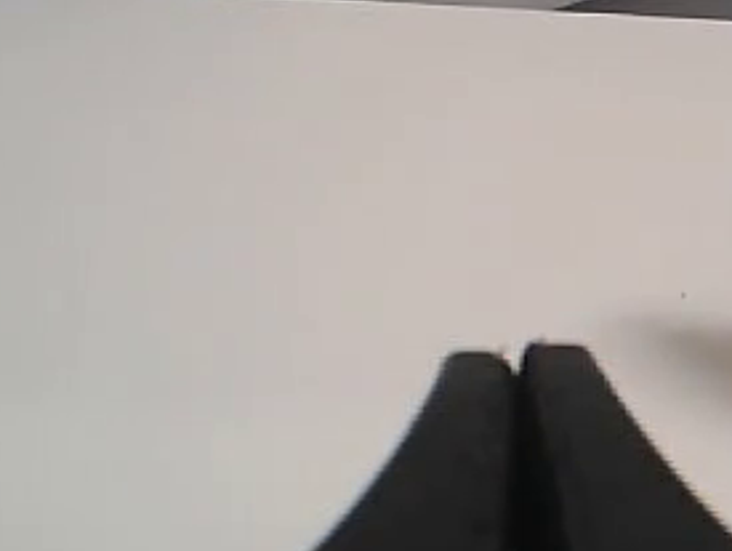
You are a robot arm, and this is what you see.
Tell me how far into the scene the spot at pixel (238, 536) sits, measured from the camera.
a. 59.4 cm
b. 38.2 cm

b. 38.2 cm

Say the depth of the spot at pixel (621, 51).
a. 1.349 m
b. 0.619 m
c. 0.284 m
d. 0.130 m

b. 0.619 m

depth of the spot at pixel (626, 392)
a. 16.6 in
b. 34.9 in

a. 16.6 in

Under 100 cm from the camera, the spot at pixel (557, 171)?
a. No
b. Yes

b. Yes

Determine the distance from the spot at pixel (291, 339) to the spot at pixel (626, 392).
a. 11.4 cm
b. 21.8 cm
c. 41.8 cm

a. 11.4 cm

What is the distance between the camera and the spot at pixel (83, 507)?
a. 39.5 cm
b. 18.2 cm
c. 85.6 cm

a. 39.5 cm

